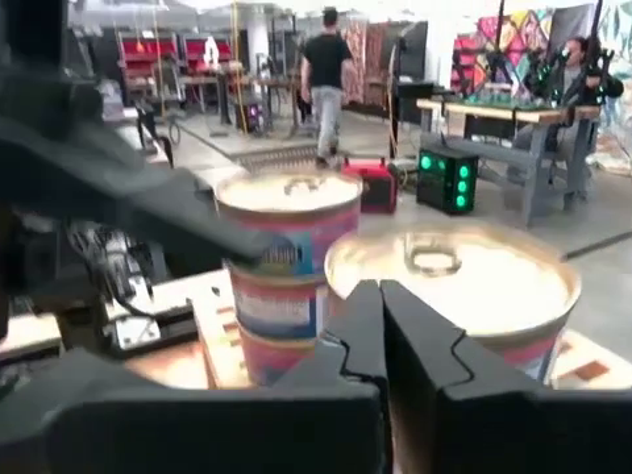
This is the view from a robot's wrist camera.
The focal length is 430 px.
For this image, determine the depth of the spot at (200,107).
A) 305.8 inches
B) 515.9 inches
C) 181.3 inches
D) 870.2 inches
C)
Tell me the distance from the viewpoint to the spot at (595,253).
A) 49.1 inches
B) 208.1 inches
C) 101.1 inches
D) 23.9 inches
C)
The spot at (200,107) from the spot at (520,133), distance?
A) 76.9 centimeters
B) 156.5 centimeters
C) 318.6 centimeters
C)
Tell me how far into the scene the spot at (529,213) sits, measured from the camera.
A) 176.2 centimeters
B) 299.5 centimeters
B)
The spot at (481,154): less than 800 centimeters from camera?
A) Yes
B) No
A)
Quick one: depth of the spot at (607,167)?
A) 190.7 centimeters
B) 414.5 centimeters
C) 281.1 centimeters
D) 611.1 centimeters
B)
